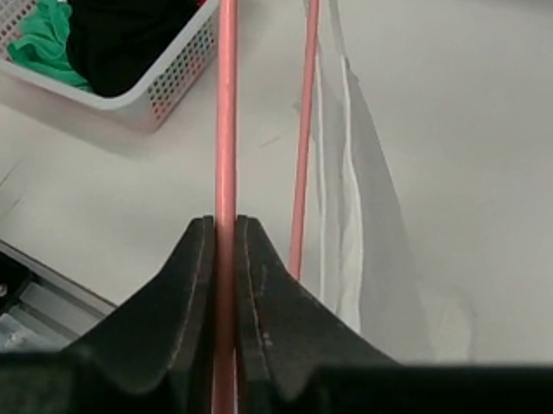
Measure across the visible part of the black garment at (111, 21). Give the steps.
Actual span ≈ 12.8 cm
Endpoints: (70, 21), (186, 21)
Apparent span = 186 - 70 = 116 px
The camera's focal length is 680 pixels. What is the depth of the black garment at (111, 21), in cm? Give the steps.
Distance = focal length · actual span / apparent span = 680 · 12.8 / 116 = 75.0 cm
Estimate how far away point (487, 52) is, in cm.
73.2
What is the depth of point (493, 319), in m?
0.565
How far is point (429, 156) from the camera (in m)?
0.676
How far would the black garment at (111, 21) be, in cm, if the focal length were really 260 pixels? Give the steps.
Distance = focal length · actual span / apparent span = 260 · 12.8 / 116 = 28.7 cm
